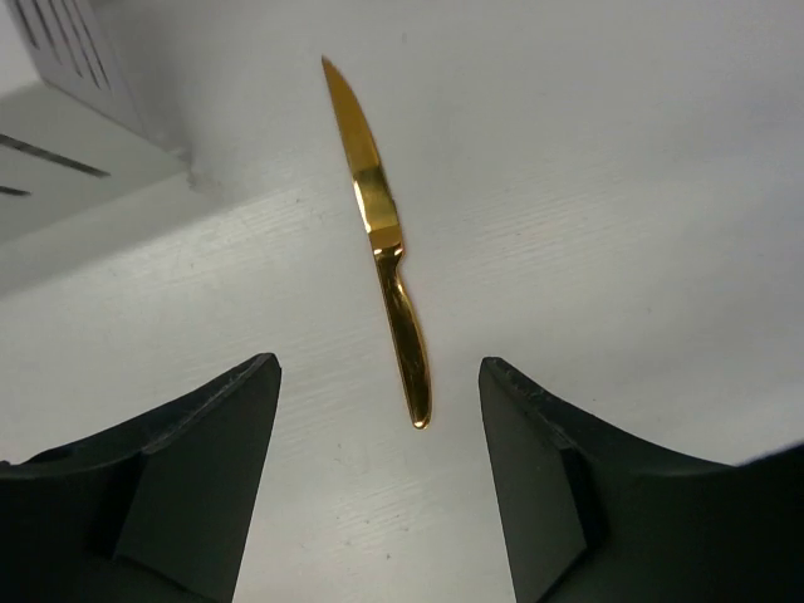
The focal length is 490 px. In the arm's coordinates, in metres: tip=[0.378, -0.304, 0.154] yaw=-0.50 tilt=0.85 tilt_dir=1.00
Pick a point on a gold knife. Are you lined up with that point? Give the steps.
Gold knife: at (383, 239)
Spot straight below the gripper: (368, 331)
Gap right in the image ≈ 0.008 m
Gap up in the image ≈ 0.052 m
Image right, in the arm's axes = (cos(yaw), sin(yaw)) = (cos(-0.50), sin(-0.50)) = (0.878, -0.479)
Image up, in the arm's axes = (-sin(yaw), cos(yaw)) = (0.479, 0.878)
Move = gap right × image right + gap up × image up = 0.008 × (0.878, -0.479) + 0.052 × (0.479, 0.878) = (0.032, 0.042) m
New position = tip + move = (0.378, -0.304) + (0.032, 0.042) = (0.410, -0.262) m
Length of the move = √(0.032² + 0.042²) = 0.053 m
Lined up (within 0.02 m)? 0.053 ≥ 0.02, so no
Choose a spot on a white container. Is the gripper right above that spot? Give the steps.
White container: at (69, 88)
Spot straight below the gripper: (368, 331)
Gap right in the image ≈ -0.104 m
Gap up in the image ≈ 0.090 m
Image right, in the arm's axes = (cos(yaw), sin(yaw)) = (cos(-0.50), sin(-0.50)) = (0.878, -0.479)
Image up, in the arm's axes = (-sin(yaw), cos(yaw)) = (0.479, 0.878)
Move = gap right × image right + gap up × image up = -0.104 × (0.878, -0.479) + 0.090 × (0.479, 0.878) = (-0.048, 0.129) m
New position = tip + move = (0.378, -0.304) + (-0.048, 0.129) = (0.330, -0.175) m
Length of the move = √((-0.048)² + 0.129²) = 0.138 m
Lined up (within 0.02 m)? 0.138 ≥ 0.02, so no
